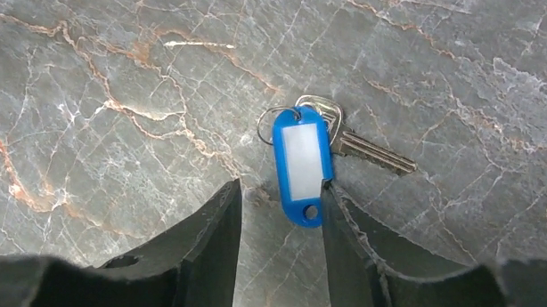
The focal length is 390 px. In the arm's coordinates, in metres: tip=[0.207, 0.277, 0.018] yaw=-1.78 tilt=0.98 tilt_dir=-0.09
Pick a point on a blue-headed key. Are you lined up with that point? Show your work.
Blue-headed key: pixel (301, 134)
Spot straight below the gripper: (282, 188)
Gap right in the image ≈ 0.008 m
Gap up in the image ≈ 0.021 m
Image right, in the arm's axes = (cos(yaw), sin(yaw)) = (cos(-1.78), sin(-1.78)) = (-0.208, -0.978)
Image up, in the arm's axes = (-sin(yaw), cos(yaw)) = (0.978, -0.208)
Move = gap right × image right + gap up × image up = 0.008 × (-0.208, -0.978) + 0.021 × (0.978, -0.208) = (0.019, -0.012) m
Goal = tip + move = (0.207, 0.277) + (0.019, -0.012) = (0.226, 0.265) m
Length of the move = √(0.019² + (-0.012)²) = 0.022 m
Lined up (within 0.02 m)? 0.022 ≥ 0.02, so no
